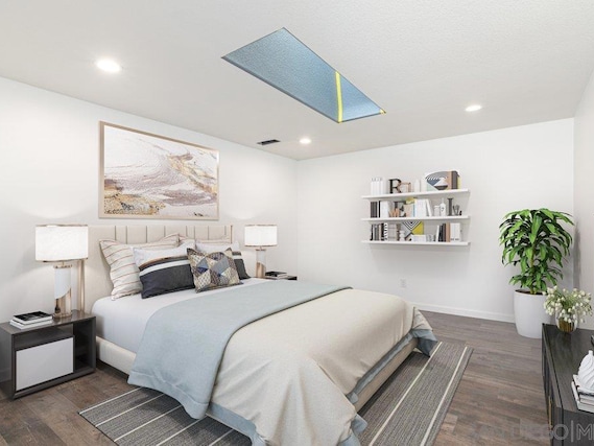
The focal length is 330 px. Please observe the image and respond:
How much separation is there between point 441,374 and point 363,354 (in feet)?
3.34

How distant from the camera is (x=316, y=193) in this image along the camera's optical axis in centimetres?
563

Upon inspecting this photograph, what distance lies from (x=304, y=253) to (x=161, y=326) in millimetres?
3800

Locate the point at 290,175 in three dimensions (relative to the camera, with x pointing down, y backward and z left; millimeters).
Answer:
(-823, -5710, 114)

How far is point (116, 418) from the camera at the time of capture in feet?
6.48

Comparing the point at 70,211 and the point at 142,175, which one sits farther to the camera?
the point at 142,175

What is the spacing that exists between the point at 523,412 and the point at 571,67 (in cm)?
246

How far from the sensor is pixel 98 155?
122 inches

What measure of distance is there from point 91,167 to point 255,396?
105 inches

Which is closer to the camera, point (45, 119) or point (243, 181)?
point (45, 119)

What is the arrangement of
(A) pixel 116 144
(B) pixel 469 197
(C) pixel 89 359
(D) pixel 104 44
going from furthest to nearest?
(B) pixel 469 197 > (A) pixel 116 144 > (C) pixel 89 359 > (D) pixel 104 44

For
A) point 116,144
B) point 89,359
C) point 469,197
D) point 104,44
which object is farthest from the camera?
point 469,197

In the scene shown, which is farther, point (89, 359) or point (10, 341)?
point (89, 359)

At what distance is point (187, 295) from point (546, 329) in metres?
2.74

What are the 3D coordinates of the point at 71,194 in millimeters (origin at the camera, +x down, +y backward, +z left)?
(-257, -2911, 2050)

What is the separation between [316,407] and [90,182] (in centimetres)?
284

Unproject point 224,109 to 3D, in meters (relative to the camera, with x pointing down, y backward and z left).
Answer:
(-1.15, -3.27, 0.73)

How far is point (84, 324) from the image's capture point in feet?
8.67

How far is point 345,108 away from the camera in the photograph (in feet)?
12.1

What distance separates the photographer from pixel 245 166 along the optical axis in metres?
4.77

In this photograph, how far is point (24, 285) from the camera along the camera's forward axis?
2614 millimetres

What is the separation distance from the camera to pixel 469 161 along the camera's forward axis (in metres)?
4.30

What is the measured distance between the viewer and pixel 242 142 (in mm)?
4578
